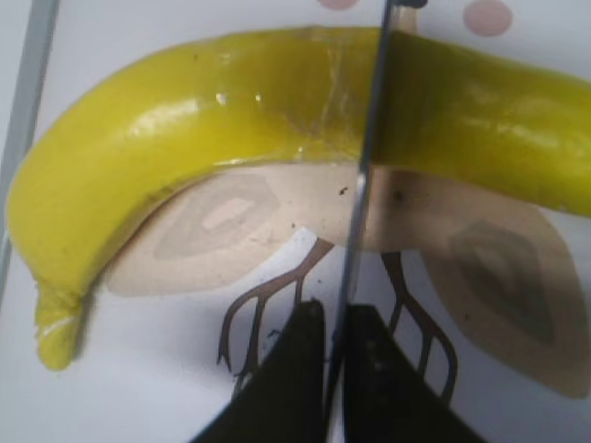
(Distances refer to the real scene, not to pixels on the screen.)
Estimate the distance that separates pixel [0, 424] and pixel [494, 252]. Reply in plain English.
The distance separating pixel [0, 424] and pixel [494, 252] is roughly 0.158 metres.
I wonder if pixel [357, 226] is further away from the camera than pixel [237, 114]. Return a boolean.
true
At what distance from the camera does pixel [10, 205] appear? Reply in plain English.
Looking through the camera, pixel [10, 205] is about 0.139 metres away.
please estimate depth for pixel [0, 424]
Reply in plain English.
By my estimate, pixel [0, 424] is 0.179 metres from the camera.
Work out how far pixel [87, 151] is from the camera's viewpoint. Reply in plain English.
In camera coordinates, pixel [87, 151] has a depth of 0.132 metres.
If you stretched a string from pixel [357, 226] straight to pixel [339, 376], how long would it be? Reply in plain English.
The real-world distance between pixel [357, 226] and pixel [339, 376] is approximately 0.056 metres.
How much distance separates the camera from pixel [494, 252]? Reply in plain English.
Pixel [494, 252] appears at a camera distance of 0.153 metres.
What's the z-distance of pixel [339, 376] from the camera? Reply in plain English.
Pixel [339, 376] lies at roughly 0.111 metres from the camera.
